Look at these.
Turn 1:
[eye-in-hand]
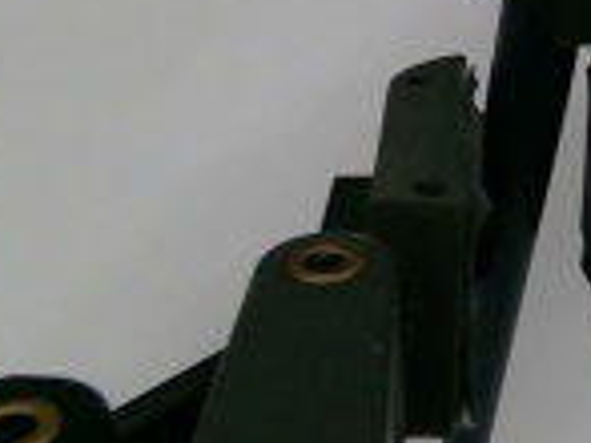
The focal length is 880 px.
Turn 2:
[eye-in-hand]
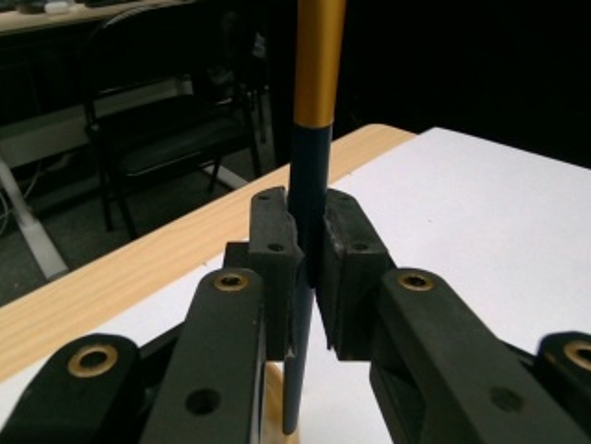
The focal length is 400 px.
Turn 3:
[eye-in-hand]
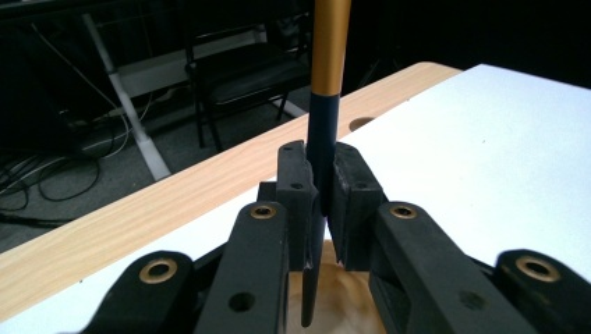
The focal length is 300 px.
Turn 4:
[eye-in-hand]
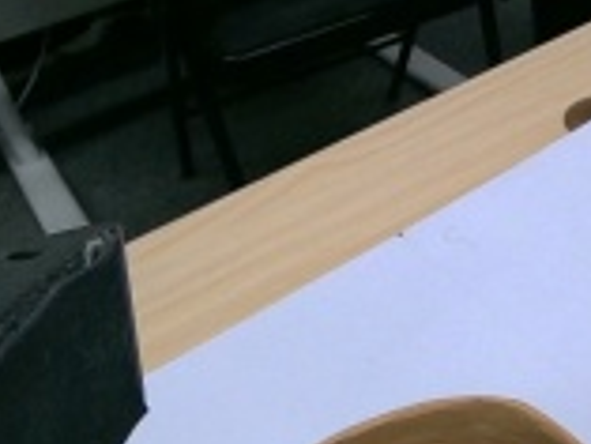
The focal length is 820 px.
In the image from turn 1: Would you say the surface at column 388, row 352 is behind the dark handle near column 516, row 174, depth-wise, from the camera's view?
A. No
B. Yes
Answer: A. No
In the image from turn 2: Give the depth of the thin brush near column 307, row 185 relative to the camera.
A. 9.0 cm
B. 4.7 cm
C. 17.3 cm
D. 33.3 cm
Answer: A. 9.0 cm
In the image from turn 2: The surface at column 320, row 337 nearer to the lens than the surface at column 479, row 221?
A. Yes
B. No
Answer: A. Yes
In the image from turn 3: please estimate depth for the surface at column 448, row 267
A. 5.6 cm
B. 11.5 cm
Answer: A. 5.6 cm
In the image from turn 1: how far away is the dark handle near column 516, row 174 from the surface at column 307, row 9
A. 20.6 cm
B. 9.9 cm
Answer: A. 20.6 cm
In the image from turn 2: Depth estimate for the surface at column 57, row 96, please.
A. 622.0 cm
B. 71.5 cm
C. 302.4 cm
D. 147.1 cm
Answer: D. 147.1 cm
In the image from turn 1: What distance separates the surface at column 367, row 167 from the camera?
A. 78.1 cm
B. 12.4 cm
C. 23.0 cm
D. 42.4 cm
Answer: C. 23.0 cm
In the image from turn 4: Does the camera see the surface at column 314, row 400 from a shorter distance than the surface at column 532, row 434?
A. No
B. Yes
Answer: A. No
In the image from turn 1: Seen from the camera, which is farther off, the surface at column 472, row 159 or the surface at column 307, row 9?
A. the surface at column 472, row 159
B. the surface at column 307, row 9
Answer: B. the surface at column 307, row 9
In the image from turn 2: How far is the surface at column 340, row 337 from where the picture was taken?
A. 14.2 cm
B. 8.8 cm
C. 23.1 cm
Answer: B. 8.8 cm
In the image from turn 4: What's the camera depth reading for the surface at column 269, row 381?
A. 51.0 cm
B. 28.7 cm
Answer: B. 28.7 cm
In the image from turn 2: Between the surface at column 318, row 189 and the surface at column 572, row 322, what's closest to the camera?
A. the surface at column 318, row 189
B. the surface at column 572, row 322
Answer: A. the surface at column 318, row 189
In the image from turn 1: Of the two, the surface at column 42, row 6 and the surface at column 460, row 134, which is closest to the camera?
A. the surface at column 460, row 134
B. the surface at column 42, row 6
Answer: A. the surface at column 460, row 134
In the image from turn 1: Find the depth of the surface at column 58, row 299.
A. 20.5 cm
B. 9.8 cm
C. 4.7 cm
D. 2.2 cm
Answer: A. 20.5 cm
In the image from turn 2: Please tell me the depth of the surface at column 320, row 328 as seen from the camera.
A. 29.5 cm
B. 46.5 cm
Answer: A. 29.5 cm
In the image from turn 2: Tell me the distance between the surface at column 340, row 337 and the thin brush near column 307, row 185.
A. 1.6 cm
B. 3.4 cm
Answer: B. 3.4 cm
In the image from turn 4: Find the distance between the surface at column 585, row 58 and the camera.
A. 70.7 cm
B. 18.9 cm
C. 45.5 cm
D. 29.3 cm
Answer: C. 45.5 cm
